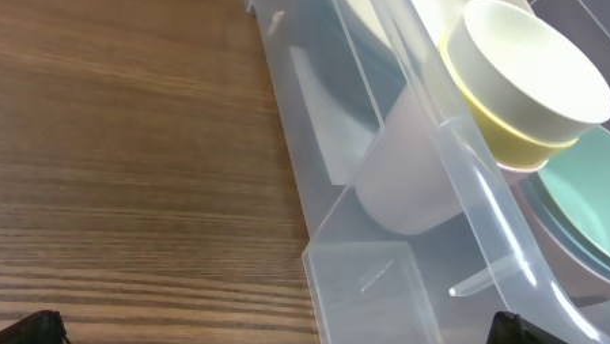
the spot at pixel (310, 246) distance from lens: 234 mm
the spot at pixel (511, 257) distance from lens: 116 mm
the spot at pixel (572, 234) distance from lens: 230 mm
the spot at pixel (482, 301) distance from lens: 134 mm
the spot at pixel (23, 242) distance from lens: 186 mm
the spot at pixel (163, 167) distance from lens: 235 mm
